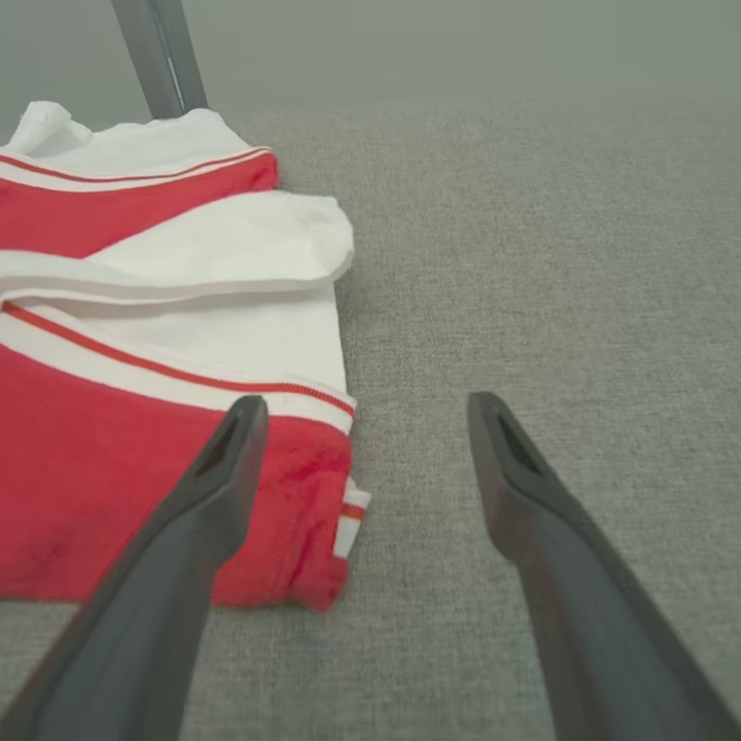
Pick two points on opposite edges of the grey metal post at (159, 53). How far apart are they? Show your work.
Real size ~ 6.7 cm
Edges: (133, 61), (191, 45)
Size in the image = sqrt((191 - 133)**2 + (61 - 45)**2) = 60 px
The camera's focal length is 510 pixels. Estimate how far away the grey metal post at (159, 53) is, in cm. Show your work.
Distance = focal length * real size / size in the image = 510 * 6.7 / 60 = 57.0 cm
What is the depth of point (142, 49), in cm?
53.9
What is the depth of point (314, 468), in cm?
14.6
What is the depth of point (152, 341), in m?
0.177
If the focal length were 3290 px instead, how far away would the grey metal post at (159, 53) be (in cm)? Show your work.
Distance = focal length * real size / size in the image = 3290 * 6.7 / 60 = 367.4 cm
